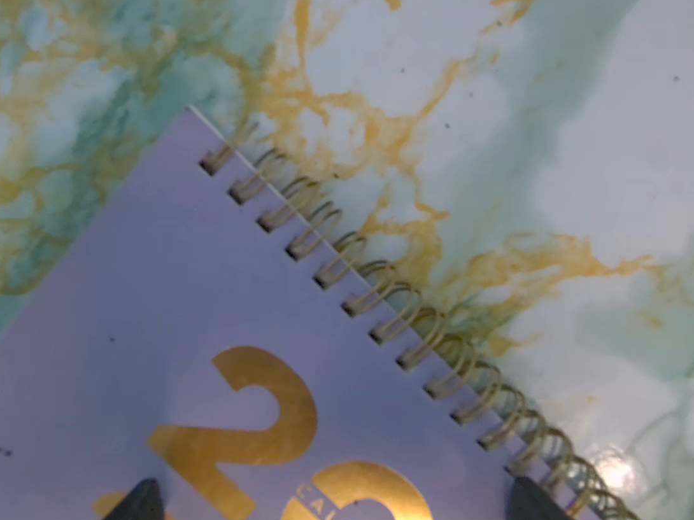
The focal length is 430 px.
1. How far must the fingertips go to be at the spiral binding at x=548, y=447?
Approximately 57 mm.
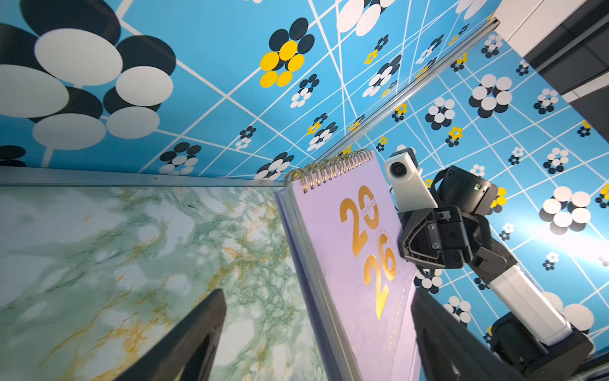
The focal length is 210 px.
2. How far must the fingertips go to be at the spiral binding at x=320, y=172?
Approximately 72 mm.
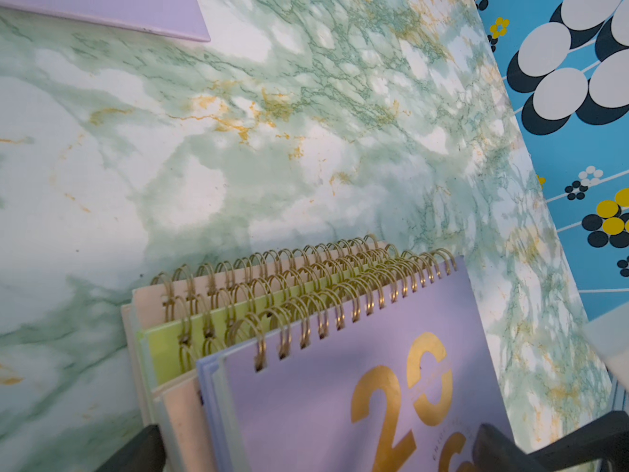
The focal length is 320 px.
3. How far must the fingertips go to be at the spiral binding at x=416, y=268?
Approximately 94 mm.
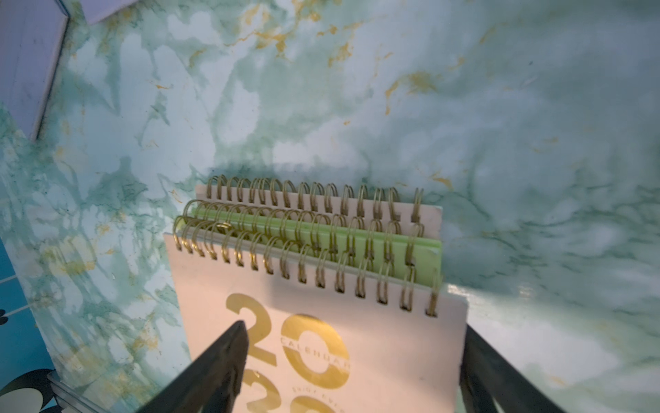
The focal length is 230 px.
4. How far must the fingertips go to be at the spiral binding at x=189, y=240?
Approximately 88 mm.
